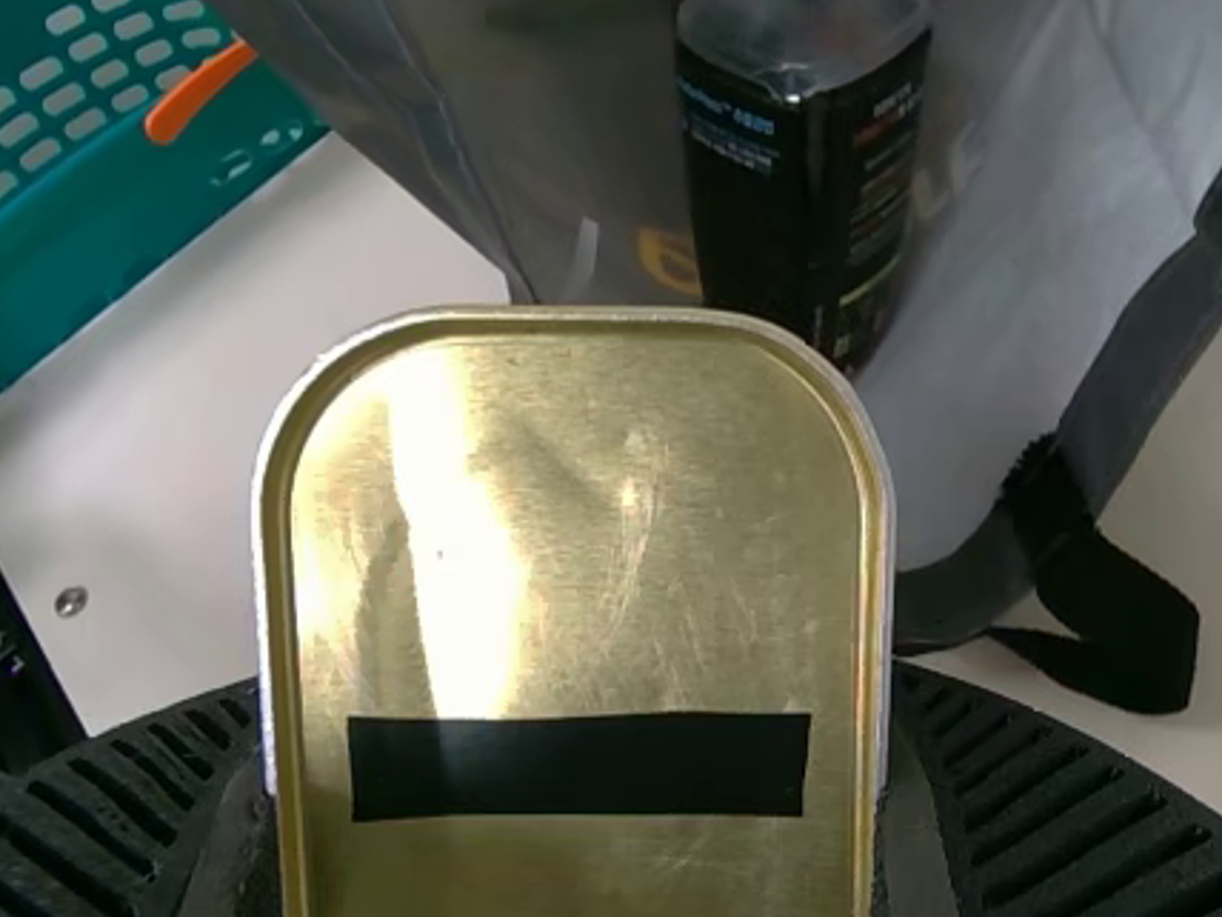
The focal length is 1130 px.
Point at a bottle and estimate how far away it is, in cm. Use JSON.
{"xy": [803, 35], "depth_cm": 30.8}
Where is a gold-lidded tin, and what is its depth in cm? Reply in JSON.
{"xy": [575, 547], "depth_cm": 9.9}
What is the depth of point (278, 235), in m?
0.539
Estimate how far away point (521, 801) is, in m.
0.100
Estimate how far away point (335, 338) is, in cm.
49.6
